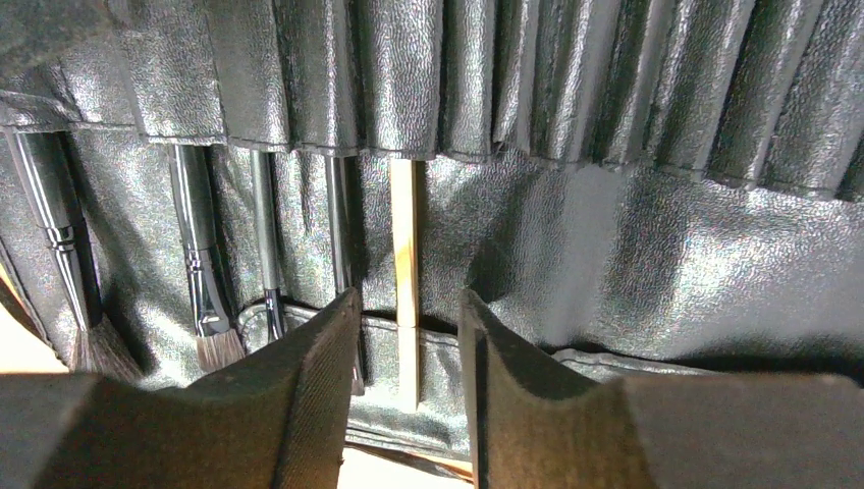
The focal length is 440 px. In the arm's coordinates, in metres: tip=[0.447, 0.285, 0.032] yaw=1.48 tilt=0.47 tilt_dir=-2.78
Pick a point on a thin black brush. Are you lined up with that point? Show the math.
Thin black brush: at (337, 163)
Where the gripper would land: (412, 294)
Error right in the image ≈ -0.023 m
Error up in the image ≈ 0.046 m
Image right, in the arm's axes = (cos(yaw), sin(yaw)) = (cos(1.48), sin(1.48)) = (0.091, 0.996)
Image up, in the arm's axes = (-sin(yaw), cos(yaw)) = (-0.996, 0.091)
Move = error right × image right + error up × image up = -0.023 × (0.091, 0.996) + 0.046 × (-0.996, 0.091) = (-0.048, -0.019) m
Target = tip + move = (0.447, 0.285) + (-0.048, -0.019) = (0.399, 0.266) m
Length of the move = √((-0.048)² + (-0.019)²) = 0.052 m
Lined up (within 0.02 m)? 0.052 ≥ 0.02, so no
